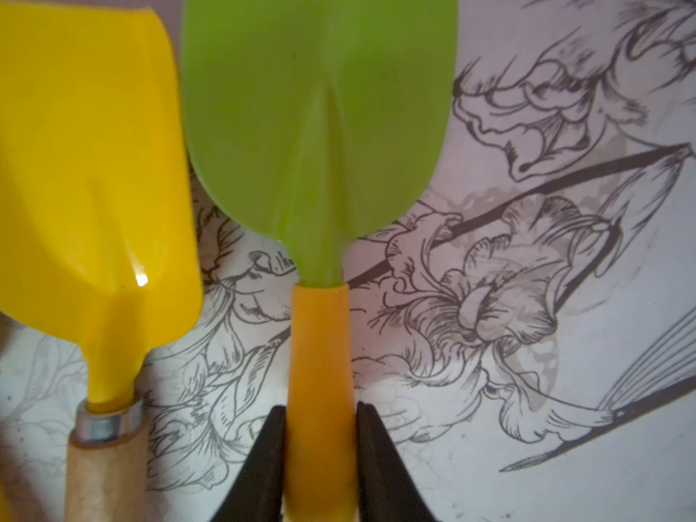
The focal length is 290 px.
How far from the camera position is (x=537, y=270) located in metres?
0.106

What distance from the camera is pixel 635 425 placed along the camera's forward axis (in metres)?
0.124

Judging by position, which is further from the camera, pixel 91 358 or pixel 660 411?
pixel 660 411

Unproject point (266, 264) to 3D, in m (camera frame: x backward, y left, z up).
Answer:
(-0.096, 0.028, -0.001)

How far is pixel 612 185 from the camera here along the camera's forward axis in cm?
10.2

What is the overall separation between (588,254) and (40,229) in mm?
174

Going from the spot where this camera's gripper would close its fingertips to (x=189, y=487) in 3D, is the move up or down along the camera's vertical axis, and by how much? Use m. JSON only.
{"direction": "down", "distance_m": 0.034}

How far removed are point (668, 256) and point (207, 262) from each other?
15.6 centimetres

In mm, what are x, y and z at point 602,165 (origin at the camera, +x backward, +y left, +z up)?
(-101, -80, 28)

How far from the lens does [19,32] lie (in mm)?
59

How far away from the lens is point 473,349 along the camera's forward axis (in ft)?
0.362

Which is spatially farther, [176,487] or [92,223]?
[176,487]

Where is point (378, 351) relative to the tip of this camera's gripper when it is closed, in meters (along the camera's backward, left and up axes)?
(-0.011, -0.018, 0.019)

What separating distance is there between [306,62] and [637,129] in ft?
0.341

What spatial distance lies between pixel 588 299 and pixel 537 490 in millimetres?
76

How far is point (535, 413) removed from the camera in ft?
0.390

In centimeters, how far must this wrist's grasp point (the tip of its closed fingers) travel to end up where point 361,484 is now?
2.3

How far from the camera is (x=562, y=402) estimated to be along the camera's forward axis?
11.9cm

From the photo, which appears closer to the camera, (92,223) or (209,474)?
(92,223)

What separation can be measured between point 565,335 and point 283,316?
0.330 feet

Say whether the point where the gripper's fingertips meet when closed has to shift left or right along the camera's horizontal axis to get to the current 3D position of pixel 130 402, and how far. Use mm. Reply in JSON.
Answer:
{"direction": "left", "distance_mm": 63}

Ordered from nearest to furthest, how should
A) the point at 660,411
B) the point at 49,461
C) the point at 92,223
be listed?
the point at 92,223 < the point at 49,461 < the point at 660,411

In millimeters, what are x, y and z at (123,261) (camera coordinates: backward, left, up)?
(-88, 72, 0)

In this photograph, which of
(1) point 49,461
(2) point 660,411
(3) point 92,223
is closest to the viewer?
(3) point 92,223

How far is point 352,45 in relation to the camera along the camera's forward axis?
0.076 meters

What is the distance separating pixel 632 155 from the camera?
101mm

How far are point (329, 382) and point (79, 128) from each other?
91mm
